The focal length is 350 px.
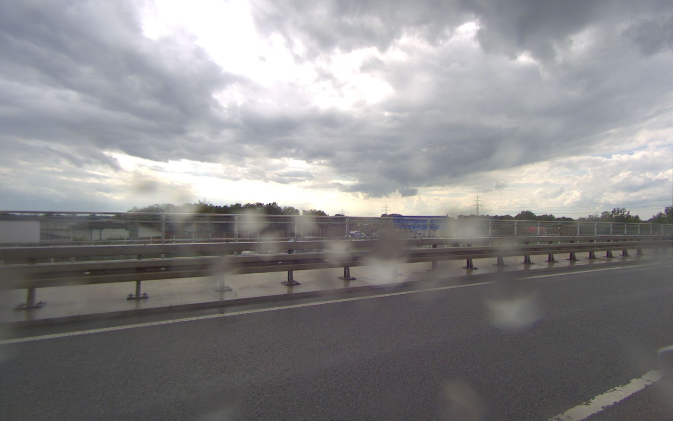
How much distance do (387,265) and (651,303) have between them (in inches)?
202

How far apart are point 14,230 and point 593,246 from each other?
141ft

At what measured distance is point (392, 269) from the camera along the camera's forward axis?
8.28 meters

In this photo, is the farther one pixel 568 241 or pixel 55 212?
pixel 568 241

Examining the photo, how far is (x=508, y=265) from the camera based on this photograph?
974cm

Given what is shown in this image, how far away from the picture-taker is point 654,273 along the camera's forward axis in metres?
9.44

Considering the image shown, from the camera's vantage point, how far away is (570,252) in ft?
40.2

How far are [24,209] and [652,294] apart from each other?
42.4 ft

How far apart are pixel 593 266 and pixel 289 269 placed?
9.35 meters

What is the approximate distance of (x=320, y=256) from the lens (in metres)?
7.05

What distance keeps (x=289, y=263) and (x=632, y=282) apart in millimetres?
7889

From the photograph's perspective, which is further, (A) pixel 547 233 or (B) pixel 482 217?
(B) pixel 482 217

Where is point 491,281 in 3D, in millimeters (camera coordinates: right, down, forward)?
(3352, 1452, 7577)

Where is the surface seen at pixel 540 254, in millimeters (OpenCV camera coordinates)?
(7464, 1469, 12791)

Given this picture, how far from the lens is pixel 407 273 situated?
805 centimetres

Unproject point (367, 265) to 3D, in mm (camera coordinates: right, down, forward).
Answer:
(763, 1339, 9126)

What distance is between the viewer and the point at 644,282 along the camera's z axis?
8.04 meters

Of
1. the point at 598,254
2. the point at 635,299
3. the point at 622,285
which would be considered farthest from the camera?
the point at 598,254

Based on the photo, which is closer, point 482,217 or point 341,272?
point 341,272

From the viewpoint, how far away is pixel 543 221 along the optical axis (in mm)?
16958

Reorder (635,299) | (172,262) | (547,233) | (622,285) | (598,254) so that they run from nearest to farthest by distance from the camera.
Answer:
(172,262)
(635,299)
(622,285)
(547,233)
(598,254)

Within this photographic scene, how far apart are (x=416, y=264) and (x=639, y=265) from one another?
7.60m

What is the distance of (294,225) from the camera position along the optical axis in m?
10.5
